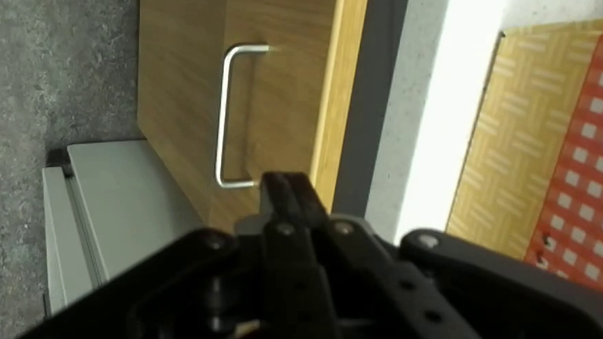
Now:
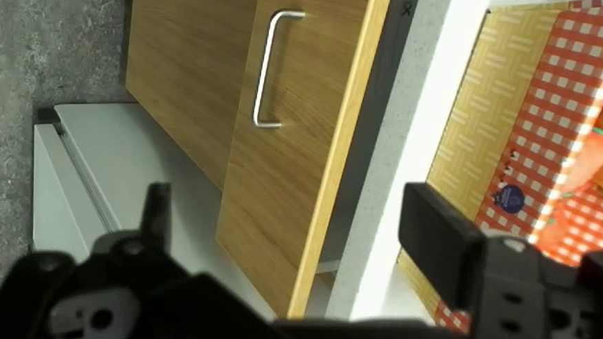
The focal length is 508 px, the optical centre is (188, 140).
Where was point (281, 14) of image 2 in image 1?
[236, 50]
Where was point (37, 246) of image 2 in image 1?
[50, 295]
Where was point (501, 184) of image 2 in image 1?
hidden
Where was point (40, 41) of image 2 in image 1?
[49, 80]
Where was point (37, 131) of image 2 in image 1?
[44, 175]
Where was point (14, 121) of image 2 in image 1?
[27, 164]
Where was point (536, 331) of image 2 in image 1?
on the gripper
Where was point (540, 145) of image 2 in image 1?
[586, 232]
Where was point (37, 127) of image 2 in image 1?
[44, 170]
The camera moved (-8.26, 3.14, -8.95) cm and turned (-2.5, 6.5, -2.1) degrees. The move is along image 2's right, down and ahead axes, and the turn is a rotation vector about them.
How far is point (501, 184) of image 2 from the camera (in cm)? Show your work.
In image 1: hidden, so can't triangulate
Depth by eye ~ 34.7 cm
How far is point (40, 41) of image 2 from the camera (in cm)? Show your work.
In image 1: (49, 80)
Lens distortion: small
Corrected for the turn = (49, 80) rotated by (2.5, -6.5, 2.1) degrees = (-13, 48)
Disparity in x = -13 - 40 = -53 px
Pixels from centre = -13 - 188 = -201 px
Depth = (focal length * move right - pixels from centre * move ahead) / disparity = (508 * (-8.26) - (-201) * (-8.95)) / (-53) = (-4196.08 - 1798.95) / (-53) = -5995.03 / (-53) = 113.1 cm
